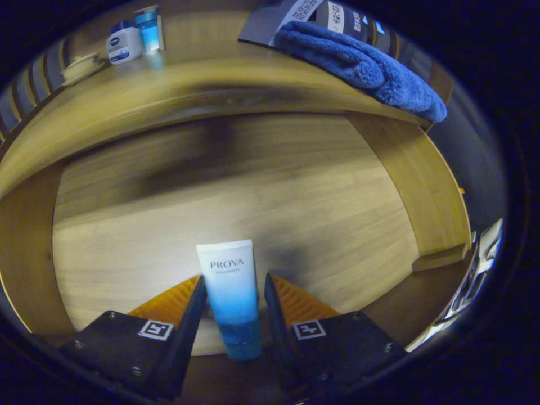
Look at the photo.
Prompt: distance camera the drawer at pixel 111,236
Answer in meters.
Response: 0.136

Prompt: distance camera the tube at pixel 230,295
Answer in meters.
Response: 0.118

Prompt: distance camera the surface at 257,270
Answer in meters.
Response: 0.158

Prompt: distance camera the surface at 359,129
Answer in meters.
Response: 0.262

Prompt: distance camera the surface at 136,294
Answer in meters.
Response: 0.121

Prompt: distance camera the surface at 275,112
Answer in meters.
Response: 0.245

